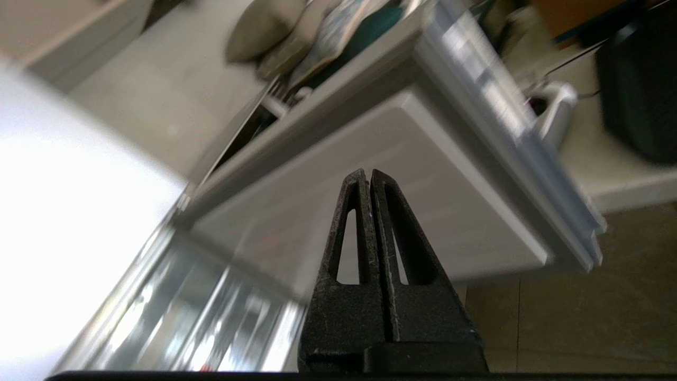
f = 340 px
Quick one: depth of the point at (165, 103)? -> Its depth is about 145.1 cm.
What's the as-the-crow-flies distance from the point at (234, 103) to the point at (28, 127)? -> I get 119.5 cm.
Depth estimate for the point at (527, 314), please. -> Roughly 125.6 cm from the viewpoint.
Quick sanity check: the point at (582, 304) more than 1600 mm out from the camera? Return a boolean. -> false
